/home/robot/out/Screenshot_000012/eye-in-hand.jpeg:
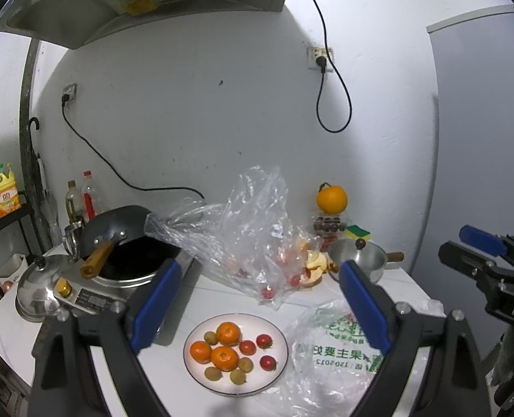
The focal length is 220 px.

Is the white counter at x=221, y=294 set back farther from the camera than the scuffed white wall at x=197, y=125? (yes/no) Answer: no
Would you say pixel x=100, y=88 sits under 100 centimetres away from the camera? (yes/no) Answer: yes
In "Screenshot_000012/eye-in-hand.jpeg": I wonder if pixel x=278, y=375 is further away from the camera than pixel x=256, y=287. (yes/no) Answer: no
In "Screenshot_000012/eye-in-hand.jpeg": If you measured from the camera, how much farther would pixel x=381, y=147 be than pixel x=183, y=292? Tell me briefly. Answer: Depth-wise, pixel x=381, y=147 exceeds pixel x=183, y=292 by 20.5 centimetres.
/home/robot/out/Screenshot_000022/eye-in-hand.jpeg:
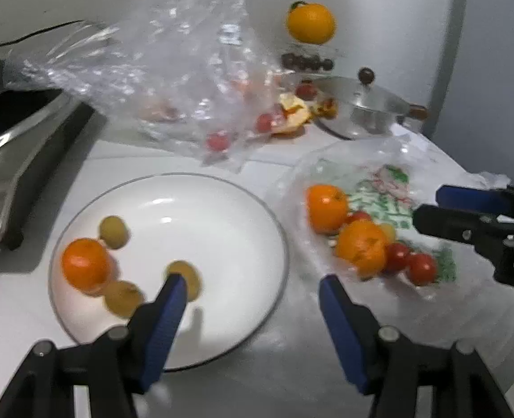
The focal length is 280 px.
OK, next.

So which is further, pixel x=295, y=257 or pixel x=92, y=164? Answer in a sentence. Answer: Given pixel x=295, y=257 and pixel x=92, y=164, the farther one from the lens is pixel x=92, y=164.
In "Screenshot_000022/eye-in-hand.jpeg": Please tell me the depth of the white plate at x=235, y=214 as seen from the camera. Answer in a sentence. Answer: The image puts the white plate at x=235, y=214 at a depth of 23.0 centimetres.
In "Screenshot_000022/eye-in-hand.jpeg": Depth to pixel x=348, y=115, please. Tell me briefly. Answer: The camera depth at pixel x=348, y=115 is 36.7 centimetres.
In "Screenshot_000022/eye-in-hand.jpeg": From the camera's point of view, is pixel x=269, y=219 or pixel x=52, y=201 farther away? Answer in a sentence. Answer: Comparing how far pixel x=52, y=201 and pixel x=269, y=219 are from the camera, the farther is pixel x=52, y=201.
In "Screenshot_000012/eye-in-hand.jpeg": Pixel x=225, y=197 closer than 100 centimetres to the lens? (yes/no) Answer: yes
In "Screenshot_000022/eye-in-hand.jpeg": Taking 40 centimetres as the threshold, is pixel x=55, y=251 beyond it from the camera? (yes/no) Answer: no
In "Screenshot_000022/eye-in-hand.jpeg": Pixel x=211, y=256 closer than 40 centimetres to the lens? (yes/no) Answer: yes
